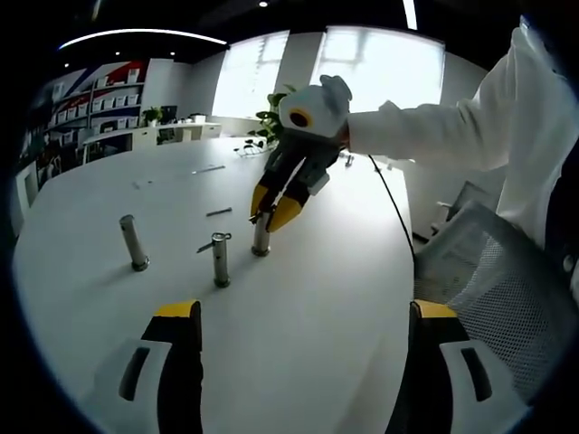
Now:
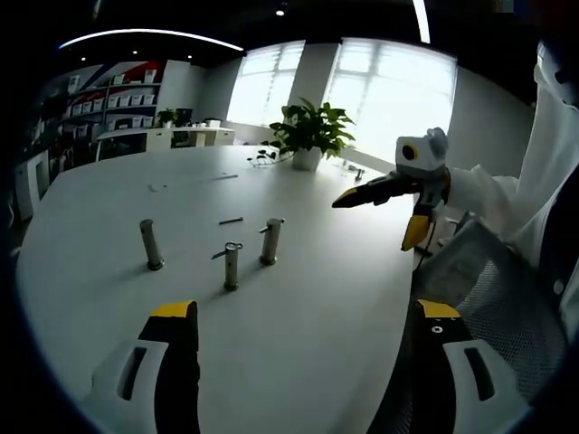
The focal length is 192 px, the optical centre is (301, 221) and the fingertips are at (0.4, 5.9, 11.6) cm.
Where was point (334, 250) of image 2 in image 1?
[329, 238]
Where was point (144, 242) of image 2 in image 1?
[125, 241]
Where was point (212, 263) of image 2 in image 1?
[199, 258]
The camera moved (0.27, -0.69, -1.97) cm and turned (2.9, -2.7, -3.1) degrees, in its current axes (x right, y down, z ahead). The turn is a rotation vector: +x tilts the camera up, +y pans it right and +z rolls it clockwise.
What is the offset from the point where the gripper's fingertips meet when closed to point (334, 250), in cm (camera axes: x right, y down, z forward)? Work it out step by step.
Same point in image 1: (329, 238)
Lens distortion: small
Without the rotation = (329, 238) rotated by (-2.9, 2.7, 3.1) degrees = (337, 250)
Disparity in x = 337 − 334 = 3 px, too small to triangulate
Depth by eye ≈ 34.3 cm
Right of the camera ≈ 5.9 cm
Down from the camera ≈ 5.4 cm
Offset = (right, down, depth) − fingertips = (5.9, 5.4, 34.3) − (0.4, 5.9, 11.6) = (5.5, -0.5, 22.7) cm
Is that point where the fingertips would close? no
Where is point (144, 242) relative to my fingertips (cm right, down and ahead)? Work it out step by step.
Same point in image 1: (125, 241)
Lens distortion: too large to triangulate
Depth by eye ≈ 17.5 cm
Right of the camera ≈ -19.3 cm
Down from the camera ≈ 2.7 cm
Offset = (right, down, depth) − fingertips = (-19.3, 2.7, 17.5) − (0.4, 5.9, 11.6) = (-19.7, -3.2, 5.9) cm
Is that point where the fingertips would close? no
